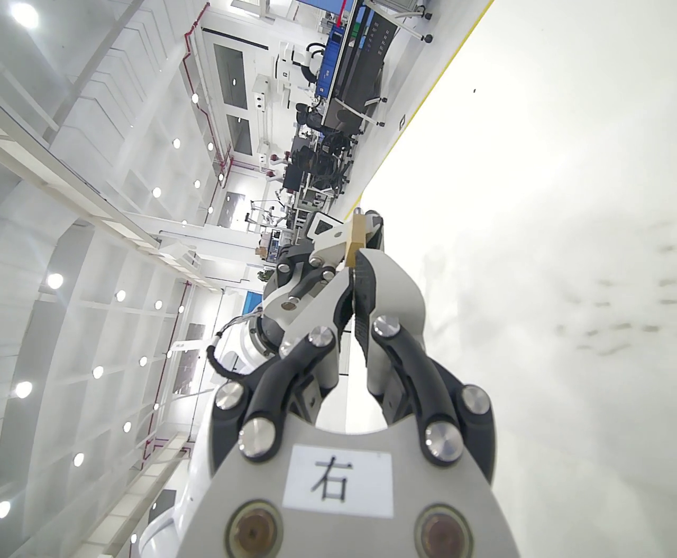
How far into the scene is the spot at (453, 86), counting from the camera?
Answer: about 12.4 inches
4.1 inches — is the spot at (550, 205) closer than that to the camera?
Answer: no
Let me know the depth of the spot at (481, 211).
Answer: about 9.5 inches
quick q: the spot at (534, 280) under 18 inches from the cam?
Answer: yes
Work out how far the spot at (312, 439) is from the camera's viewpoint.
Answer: about 2.3 inches
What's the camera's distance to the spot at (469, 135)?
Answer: about 10.7 inches
